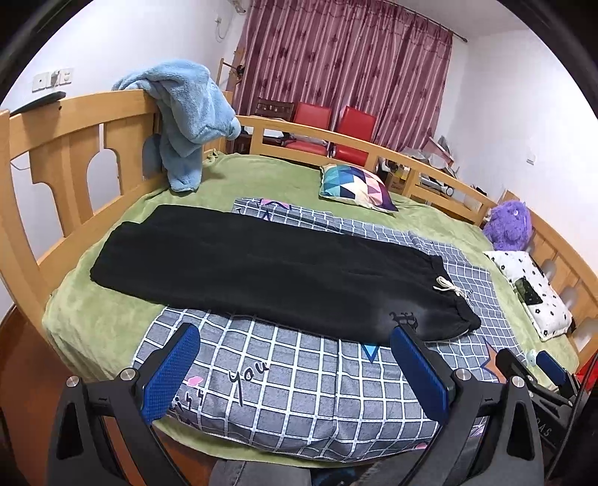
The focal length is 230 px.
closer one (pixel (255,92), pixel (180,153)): pixel (180,153)
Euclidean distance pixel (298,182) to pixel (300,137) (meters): 1.16
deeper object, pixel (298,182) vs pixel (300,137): pixel (300,137)
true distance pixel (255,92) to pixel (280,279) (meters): 2.51
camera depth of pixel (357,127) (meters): 2.06
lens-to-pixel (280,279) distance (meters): 0.47
